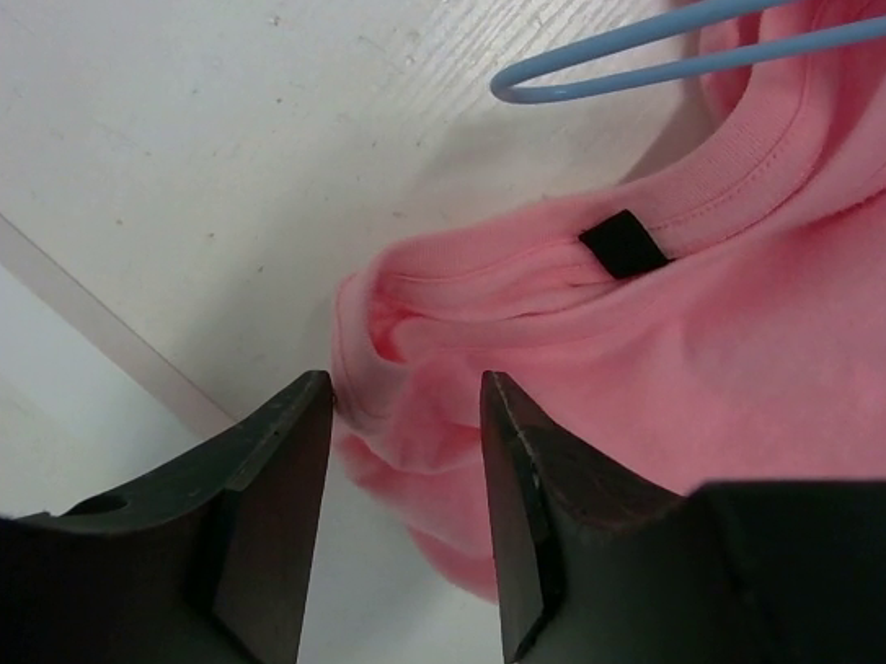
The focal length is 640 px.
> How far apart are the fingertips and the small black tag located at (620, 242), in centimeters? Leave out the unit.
6.9
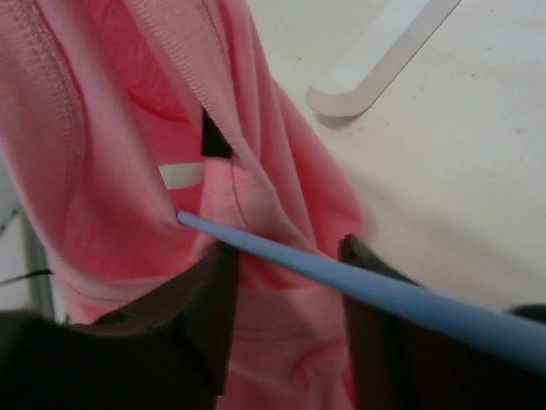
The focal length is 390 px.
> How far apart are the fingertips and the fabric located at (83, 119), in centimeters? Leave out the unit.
8.0
